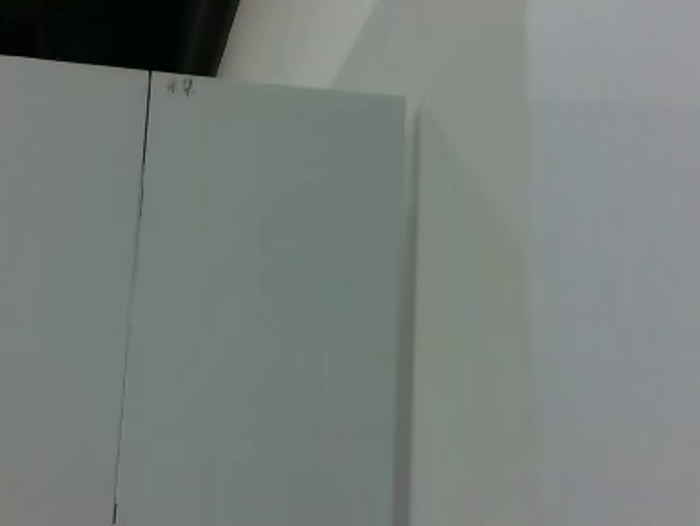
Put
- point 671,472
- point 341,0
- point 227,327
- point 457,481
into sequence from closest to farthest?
point 671,472
point 457,481
point 227,327
point 341,0

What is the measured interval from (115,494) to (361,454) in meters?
0.306

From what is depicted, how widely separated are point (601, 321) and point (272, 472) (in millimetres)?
602

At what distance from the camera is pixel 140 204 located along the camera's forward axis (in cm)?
144.8

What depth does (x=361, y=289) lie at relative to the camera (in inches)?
55.97

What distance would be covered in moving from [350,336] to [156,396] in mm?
257

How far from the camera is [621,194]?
2.798ft

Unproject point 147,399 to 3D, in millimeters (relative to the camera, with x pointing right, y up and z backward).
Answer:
(-254, -172, -1360)

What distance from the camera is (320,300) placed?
141.7 cm

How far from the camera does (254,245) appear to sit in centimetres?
144.0

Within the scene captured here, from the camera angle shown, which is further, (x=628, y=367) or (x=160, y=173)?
(x=160, y=173)

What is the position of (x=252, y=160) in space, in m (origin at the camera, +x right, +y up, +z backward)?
(-0.131, 0.138, -1.482)

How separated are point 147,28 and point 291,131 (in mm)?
3728

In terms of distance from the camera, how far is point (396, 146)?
4.918 feet

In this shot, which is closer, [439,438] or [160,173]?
[439,438]

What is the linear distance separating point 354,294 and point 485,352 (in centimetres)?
36.8

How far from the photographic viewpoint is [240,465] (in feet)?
4.393

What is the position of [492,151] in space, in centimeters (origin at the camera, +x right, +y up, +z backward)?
(14.4, 11.3, -113.4)

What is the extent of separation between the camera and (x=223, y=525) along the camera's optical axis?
1313 millimetres

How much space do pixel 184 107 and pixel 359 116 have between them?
9.45 inches

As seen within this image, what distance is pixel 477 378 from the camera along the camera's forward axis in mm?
1092

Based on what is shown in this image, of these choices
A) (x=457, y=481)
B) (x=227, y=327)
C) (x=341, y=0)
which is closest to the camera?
(x=457, y=481)

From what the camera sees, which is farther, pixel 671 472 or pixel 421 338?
pixel 421 338
